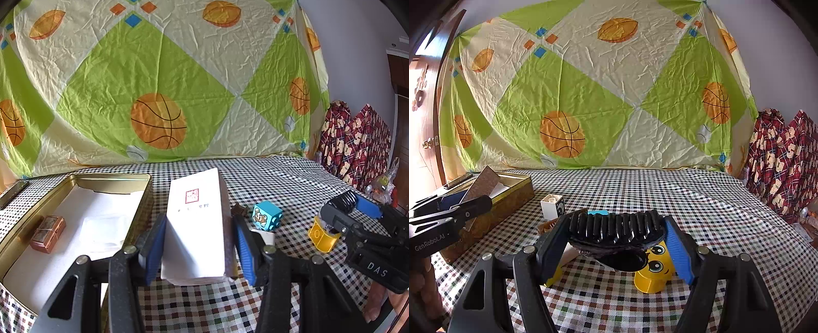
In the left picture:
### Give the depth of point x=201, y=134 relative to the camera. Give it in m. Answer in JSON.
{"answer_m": 0.486}

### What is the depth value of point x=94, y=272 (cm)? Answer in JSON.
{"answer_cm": 5.7}

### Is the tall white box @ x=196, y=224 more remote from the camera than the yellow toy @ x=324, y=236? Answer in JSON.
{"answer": false}

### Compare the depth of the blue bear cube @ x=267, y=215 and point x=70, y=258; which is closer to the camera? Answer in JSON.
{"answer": "point x=70, y=258"}

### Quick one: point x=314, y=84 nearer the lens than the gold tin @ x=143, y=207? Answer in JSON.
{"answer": false}

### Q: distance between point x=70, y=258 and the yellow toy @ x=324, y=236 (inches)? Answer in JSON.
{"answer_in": 14.2}

